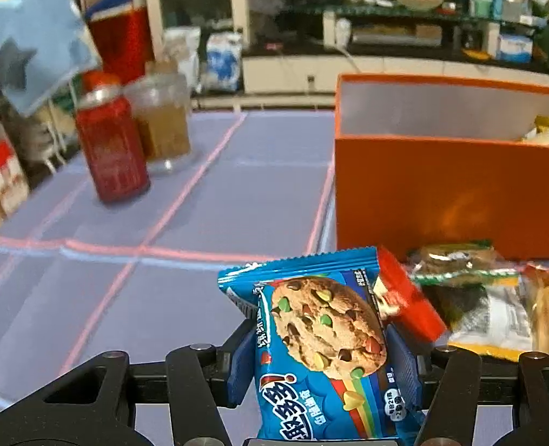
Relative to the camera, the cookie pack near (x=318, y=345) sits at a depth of 5.1 in.
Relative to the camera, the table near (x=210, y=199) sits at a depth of 16.0 in.
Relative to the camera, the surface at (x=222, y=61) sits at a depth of 64.0 in.
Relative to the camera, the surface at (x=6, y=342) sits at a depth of 10.5 in.
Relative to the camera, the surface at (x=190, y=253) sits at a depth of 13.3 in.
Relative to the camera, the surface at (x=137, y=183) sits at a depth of 16.5 in.
